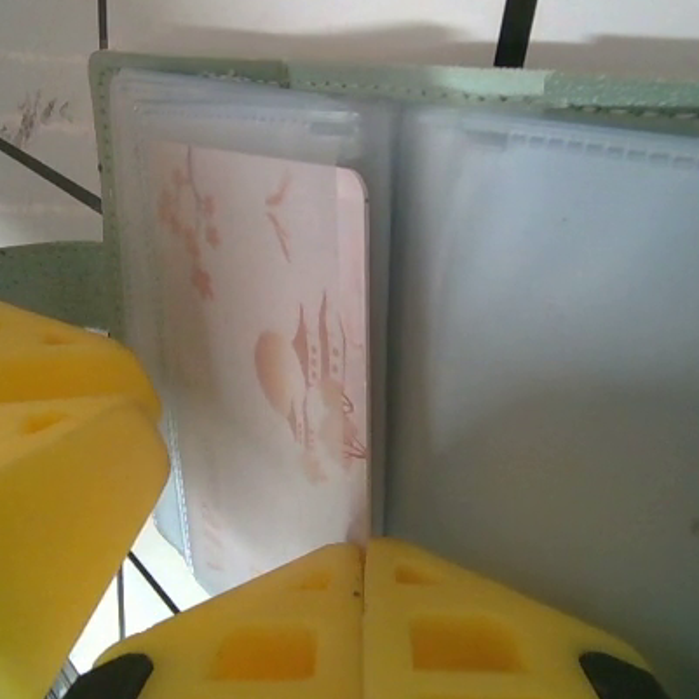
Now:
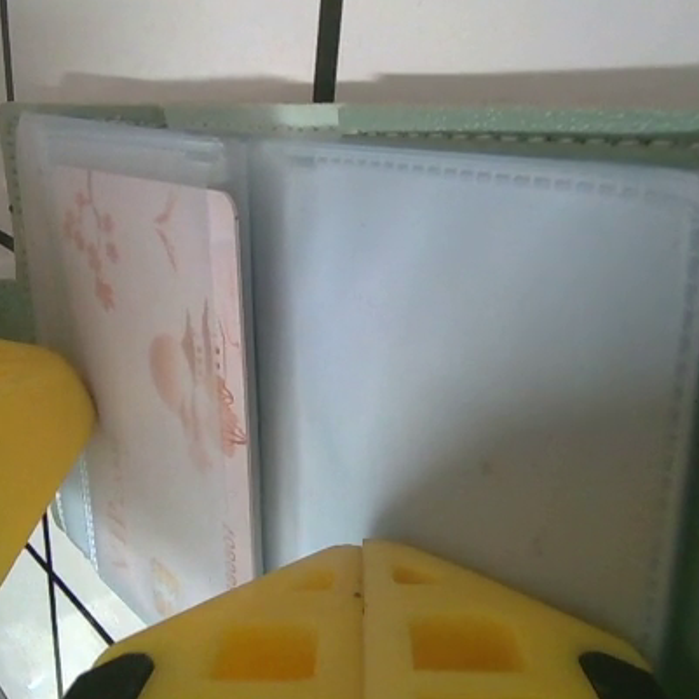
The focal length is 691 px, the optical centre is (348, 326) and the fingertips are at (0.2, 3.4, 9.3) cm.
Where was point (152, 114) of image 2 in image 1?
[274, 71]
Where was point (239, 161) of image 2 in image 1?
[380, 133]
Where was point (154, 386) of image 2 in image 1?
[258, 386]
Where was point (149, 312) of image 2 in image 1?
[254, 306]
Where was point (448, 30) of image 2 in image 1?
out of view
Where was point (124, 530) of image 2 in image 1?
[219, 534]
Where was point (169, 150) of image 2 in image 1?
[290, 122]
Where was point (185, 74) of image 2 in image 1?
[323, 24]
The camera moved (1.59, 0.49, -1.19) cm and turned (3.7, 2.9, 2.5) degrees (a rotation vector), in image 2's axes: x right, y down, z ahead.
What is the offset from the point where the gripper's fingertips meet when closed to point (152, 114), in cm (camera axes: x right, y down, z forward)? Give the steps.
Same point in image 1: (274, 71)
Lens distortion: small
With the camera's turn undone = (274, 71) rotated by (-3.7, -2.9, -2.5) degrees = (230, 123)
Shift in x = 230 − 152 = 78 px
Pixels from centre = 230 − 348 = -118 px
Depth = (focal length × move right − pixels from centre × move ahead) ÷ shift = (691 × 1.59 − (-118) × (-1.19)) ÷ 78 = (1098.69 − 140.42) ÷ 78 = 958.27 ÷ 78 = 12.3 cm
Right of the camera = (x − centre x) × depth ÷ focal length = (152 − 348) × 12.3 ÷ 691 = -3.5 cm
Down from the camera = (y − centre y) × depth ÷ focal length = (114 − 326) × 12.3 ÷ 691 = -3.8 cm
From the fingertips = (right, down, depth) − fingertips = (-3.5, -3.8, 12.3) − (0.2, 3.4, 9.3) = (-3.7, -7.2, 3.0) cm
Would the fingertips close on that exact spot? no
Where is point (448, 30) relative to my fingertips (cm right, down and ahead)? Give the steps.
Same point in image 1: out of view, so can't triangulate
Estimated depth ≈ 7.5 cm
Right of the camera = (x − centre x) × depth ÷ focal length = (448 − 348) × 7.5 ÷ 691 = 1.1 cm
Down from the camera = (y − centre y) × depth ÷ focal length = (30 − 326) × 7.5 ÷ 691 = -3.2 cm
From the fingertips = (right, down, depth) − fingertips = (1.1, -3.2, 7.5) − (0.2, 3.4, 9.3) = (0.9, -6.6, -1.8) cm
Would the fingertips close on that exact spot? no
